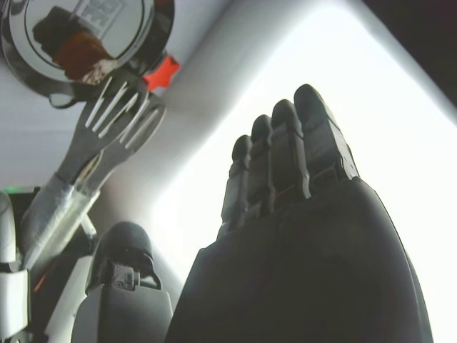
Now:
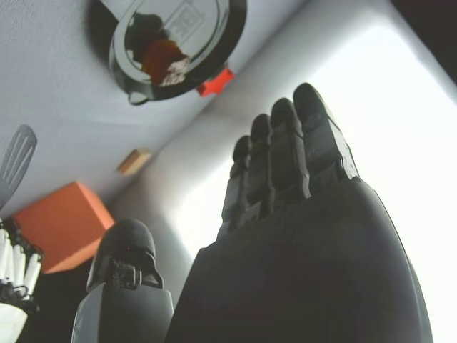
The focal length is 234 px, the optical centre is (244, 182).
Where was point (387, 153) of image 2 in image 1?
[352, 132]
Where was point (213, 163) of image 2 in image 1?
[176, 162]
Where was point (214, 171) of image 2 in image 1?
[179, 172]
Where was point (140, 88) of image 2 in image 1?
[59, 88]
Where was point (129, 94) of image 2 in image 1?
[49, 97]
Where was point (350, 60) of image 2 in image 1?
[302, 37]
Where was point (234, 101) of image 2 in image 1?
[187, 94]
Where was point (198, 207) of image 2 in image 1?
[167, 211]
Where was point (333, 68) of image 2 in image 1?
[285, 48]
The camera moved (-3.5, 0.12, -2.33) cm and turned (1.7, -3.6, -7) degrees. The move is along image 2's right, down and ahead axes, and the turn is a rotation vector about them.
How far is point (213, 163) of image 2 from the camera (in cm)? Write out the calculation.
In image 1: (176, 162)
Lens distortion: small
With the camera's turn undone = (176, 162) rotated by (-1.7, 3.6, 7) degrees = (194, 162)
Disparity in x = 194 - 213 = -19 px
Pixels from centre = 194 - 244 = -50 px
Depth = (focal length × move right - pixels from centre × move ahead) / disparity = (234 × (-3.5) - (-50) × (-2.33)) / (-19) = (-819 - 116.5) / (-19) = -935.5 / (-19) = 49.2 cm
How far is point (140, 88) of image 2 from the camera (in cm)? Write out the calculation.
In image 1: (59, 88)
Lens distortion: small
With the camera's turn undone = (59, 88) rotated by (-1.7, 3.6, 7) degrees = (95, 80)
Disparity in x = 95 - 140 = -45 px
Pixels from centre = 95 - 244 = -149 px
Depth = (focal length × move right - pixels from centre × move ahead) / disparity = (234 × (-3.5) - (-149) × (-2.33)) / (-45) = (-819 - 347.17) / (-45) = -1166.17 / (-45) = 25.9 cm
